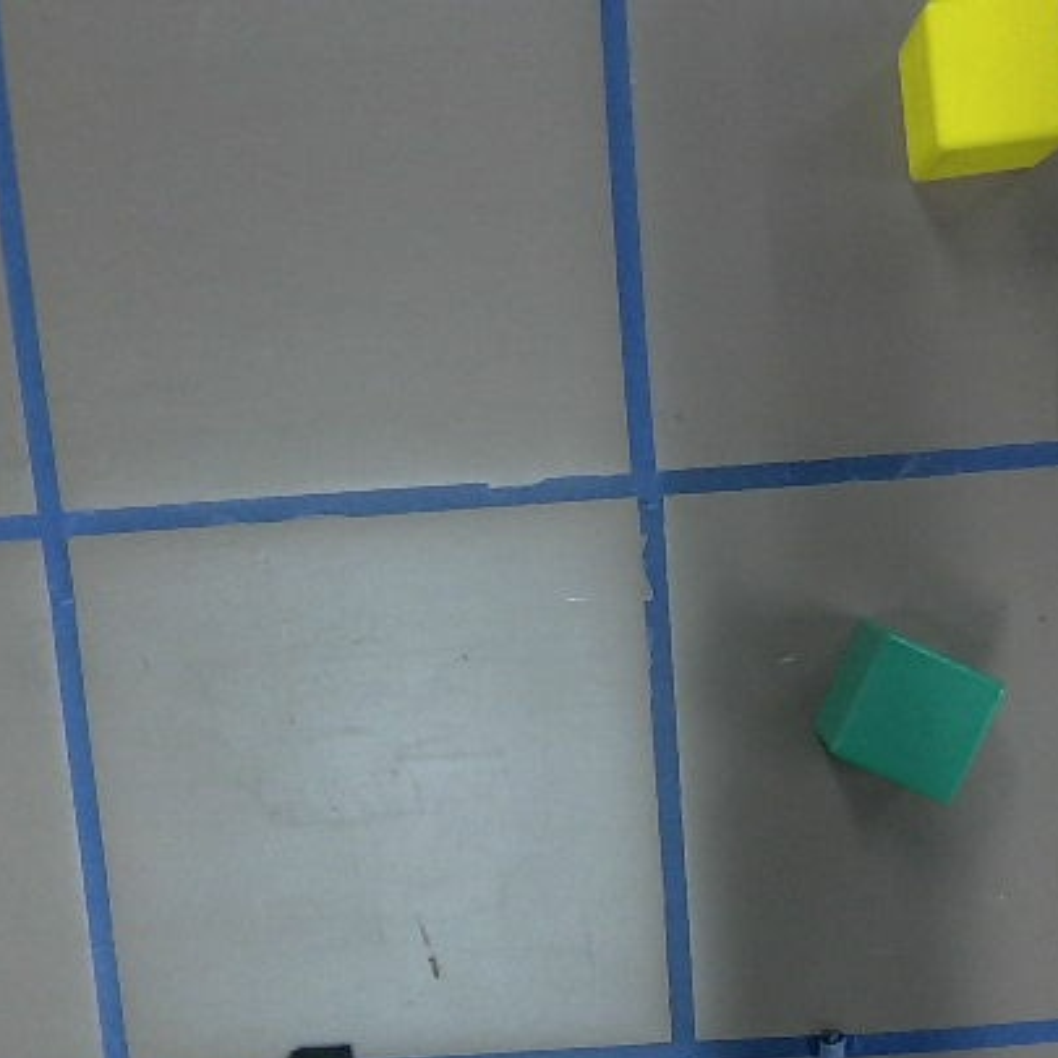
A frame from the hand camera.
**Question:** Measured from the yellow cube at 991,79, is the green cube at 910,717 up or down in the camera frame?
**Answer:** down

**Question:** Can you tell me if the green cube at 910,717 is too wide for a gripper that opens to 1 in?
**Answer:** yes

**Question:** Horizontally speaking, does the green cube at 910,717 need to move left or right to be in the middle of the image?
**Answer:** left

